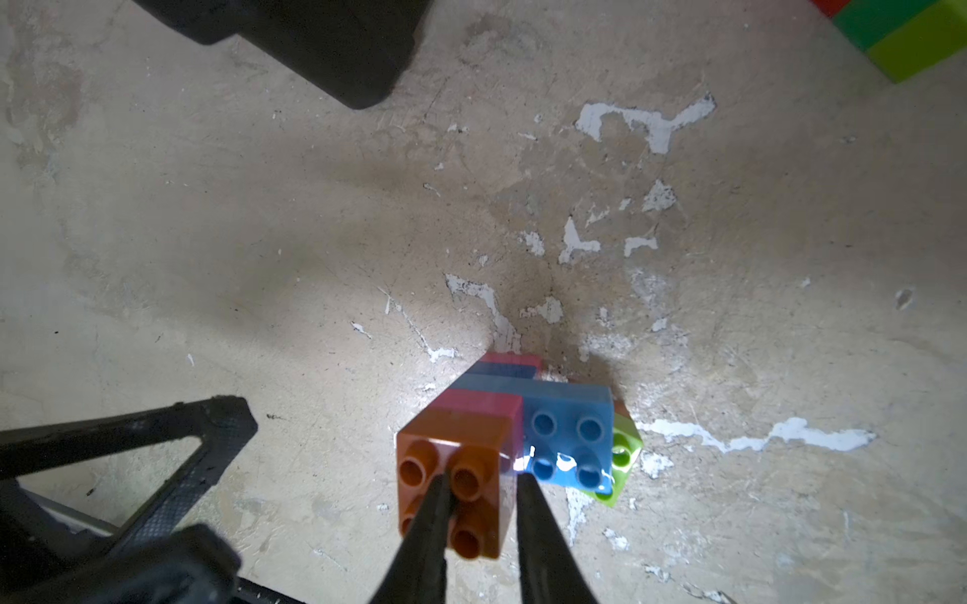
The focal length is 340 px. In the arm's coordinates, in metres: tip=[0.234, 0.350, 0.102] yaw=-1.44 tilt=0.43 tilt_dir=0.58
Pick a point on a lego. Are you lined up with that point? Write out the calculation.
Lego: pixel (569, 411)
Spot straight below the gripper: (483, 494)
Offset right in the image ≈ 0.025 m
Offset up in the image ≈ 0.012 m
Image right, in the arm's axes = (cos(yaw), sin(yaw)) = (cos(-1.44), sin(-1.44)) = (0.130, -0.991)
Image up, in the arm's axes = (-sin(yaw), cos(yaw)) = (0.991, 0.130)
Move = offset right × image right + offset up × image up = 0.025 × (0.130, -0.991) + 0.012 × (0.991, 0.130) = (0.015, -0.023) m
New position = tip + move = (0.234, 0.350) + (0.015, -0.023) = (0.249, 0.327) m
Distance to move = √(0.015² + (-0.023)²) = 0.027 m
Lined up (within 0.02 m)? 0.027 ≥ 0.02, so no
